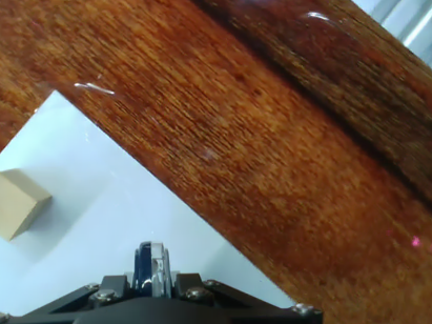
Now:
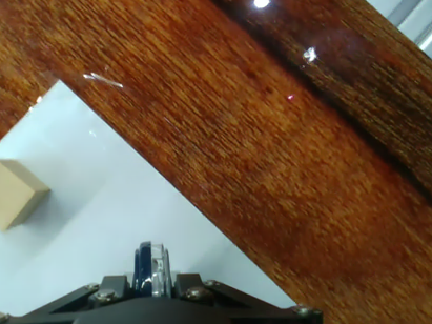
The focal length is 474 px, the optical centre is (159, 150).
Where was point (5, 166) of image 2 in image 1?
[7, 179]
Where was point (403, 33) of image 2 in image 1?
[386, 29]
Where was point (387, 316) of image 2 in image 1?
[376, 304]
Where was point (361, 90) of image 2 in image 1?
[347, 89]
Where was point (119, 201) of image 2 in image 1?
[117, 204]
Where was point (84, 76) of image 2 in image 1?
[77, 85]
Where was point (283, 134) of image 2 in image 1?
[272, 134]
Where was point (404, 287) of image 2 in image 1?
[392, 279]
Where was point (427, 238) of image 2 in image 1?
[414, 231]
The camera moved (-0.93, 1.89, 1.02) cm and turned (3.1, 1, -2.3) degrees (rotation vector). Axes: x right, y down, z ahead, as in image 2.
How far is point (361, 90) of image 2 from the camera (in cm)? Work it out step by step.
Same point in image 1: (347, 89)
Lens distortion: small
Without the rotation = (347, 89) rotated by (-3.1, -1, 2.3) degrees = (338, 123)
Disparity in y = 123 - 90 = 33 px
Pixels from centre = 123 - 150 = -27 px
Depth = (focal length · move down - pixels from centre · move ahead) / disparity = (474 · 1.89 - (-27) · 1.02) / 33 = (895.86 - (-27.54)) / 33 = 923.4 / 33 = 28.0 cm
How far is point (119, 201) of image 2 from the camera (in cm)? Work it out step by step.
Same point in image 1: (117, 204)
Lens distortion: small
Without the rotation = (117, 204) rotated by (-3.1, -1, 2.3) degrees = (106, 228)
Disparity in y = 228 - 201 = 27 px
Pixels from centre = 228 - 150 = 78 px
Depth = (focal length · move down - pixels from centre · move ahead) / disparity = (474 · 1.89 - 78 · 1.02) / 27 = (895.86 - 79.56) / 27 = 816.3 / 27 = 30.2 cm
